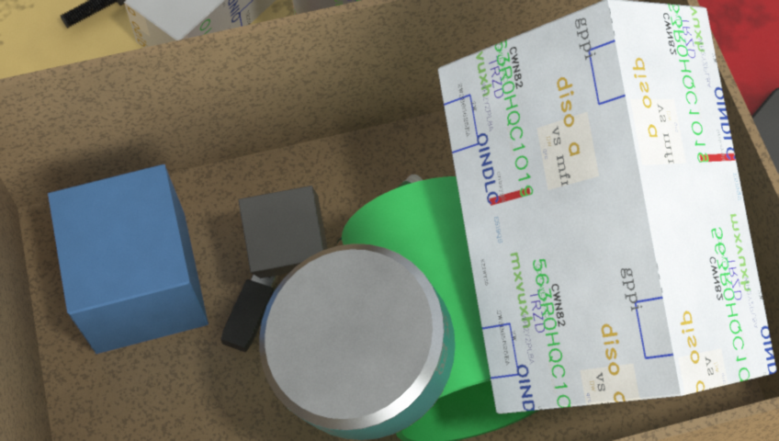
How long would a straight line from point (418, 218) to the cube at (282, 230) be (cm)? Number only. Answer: 7.8
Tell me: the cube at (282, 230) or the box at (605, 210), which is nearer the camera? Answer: box
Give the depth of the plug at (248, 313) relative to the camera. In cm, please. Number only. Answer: 69.6
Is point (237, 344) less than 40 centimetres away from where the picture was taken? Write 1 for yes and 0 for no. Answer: 0
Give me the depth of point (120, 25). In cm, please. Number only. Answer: 80.1
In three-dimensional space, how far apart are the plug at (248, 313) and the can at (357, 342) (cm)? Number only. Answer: 14.7
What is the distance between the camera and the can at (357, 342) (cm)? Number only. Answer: 56.3
